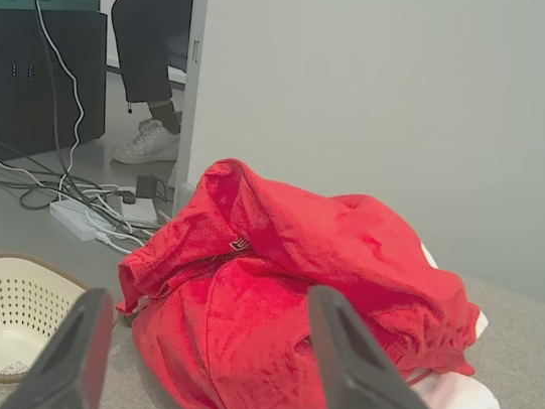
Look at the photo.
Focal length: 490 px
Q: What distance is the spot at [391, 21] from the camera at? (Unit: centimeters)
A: around 78.8 cm
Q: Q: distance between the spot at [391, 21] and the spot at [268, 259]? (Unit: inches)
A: around 22.9 in
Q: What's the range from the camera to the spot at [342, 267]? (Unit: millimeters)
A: around 300 mm
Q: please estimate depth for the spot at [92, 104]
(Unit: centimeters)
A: around 174.1 cm
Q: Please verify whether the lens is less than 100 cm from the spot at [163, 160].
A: no
